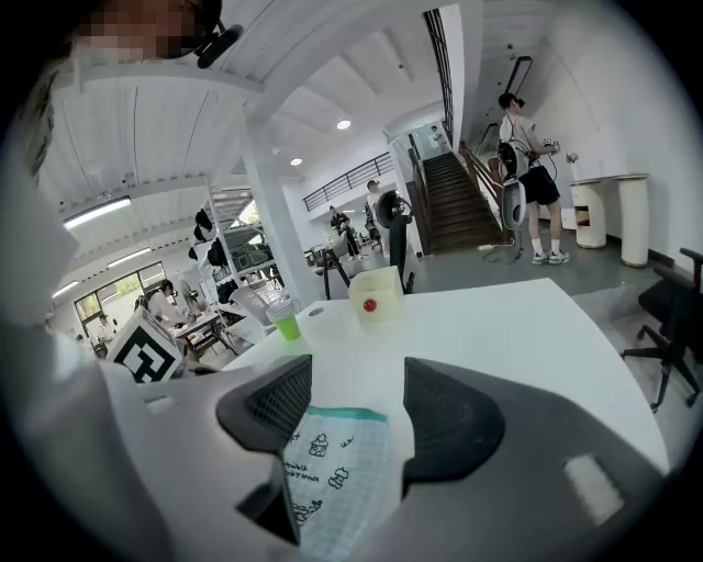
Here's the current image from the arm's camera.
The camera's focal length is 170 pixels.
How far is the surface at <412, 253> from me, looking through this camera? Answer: 3.30 m
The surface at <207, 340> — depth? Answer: 1.82 m
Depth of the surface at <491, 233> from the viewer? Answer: 2.26 m
